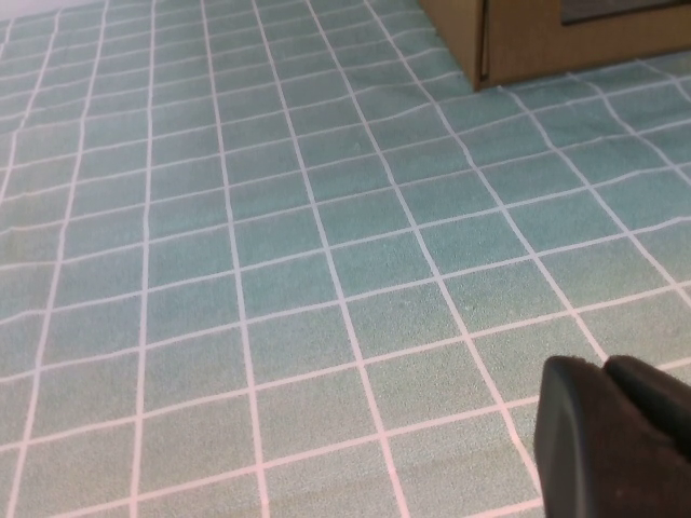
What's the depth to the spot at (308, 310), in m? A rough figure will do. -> 0.29
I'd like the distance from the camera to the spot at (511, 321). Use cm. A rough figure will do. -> 27
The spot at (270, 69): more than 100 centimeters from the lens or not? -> no
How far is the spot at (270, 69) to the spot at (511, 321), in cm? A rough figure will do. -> 29
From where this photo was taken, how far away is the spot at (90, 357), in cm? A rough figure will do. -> 29
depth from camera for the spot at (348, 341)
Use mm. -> 274
